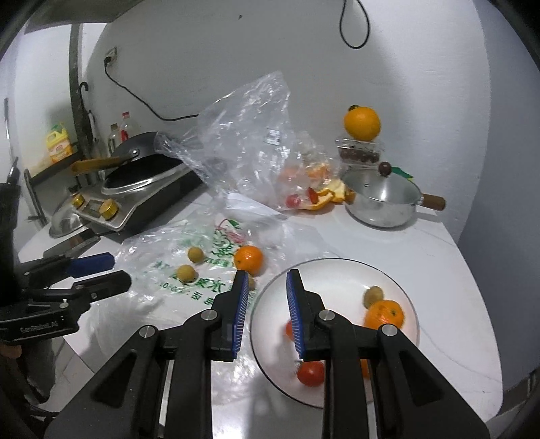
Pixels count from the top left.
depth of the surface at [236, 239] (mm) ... 333
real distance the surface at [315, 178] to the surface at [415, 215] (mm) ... 244
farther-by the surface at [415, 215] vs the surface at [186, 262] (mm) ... 64
